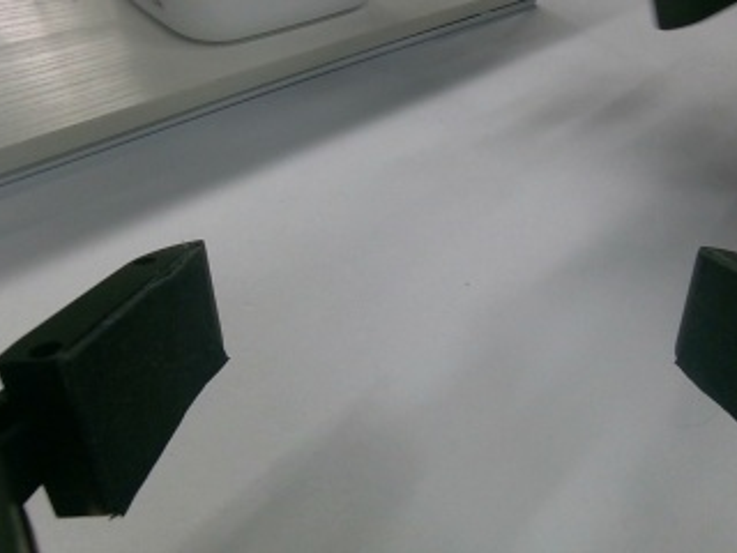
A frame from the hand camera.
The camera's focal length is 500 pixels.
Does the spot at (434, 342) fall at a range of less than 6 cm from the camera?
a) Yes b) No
b

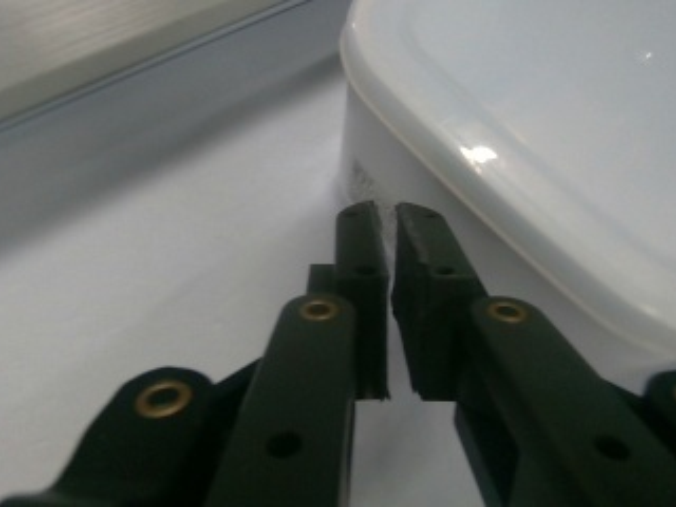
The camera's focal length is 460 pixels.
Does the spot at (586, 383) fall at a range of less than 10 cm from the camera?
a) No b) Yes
b

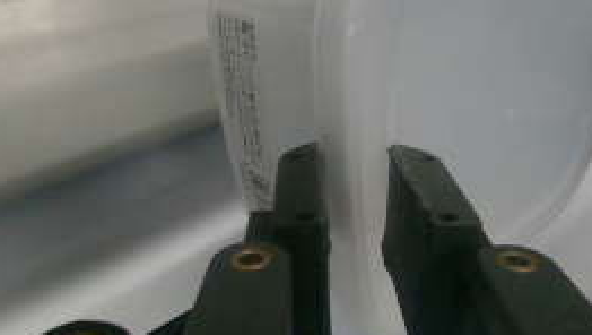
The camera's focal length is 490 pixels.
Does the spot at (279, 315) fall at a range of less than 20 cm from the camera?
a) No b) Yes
b

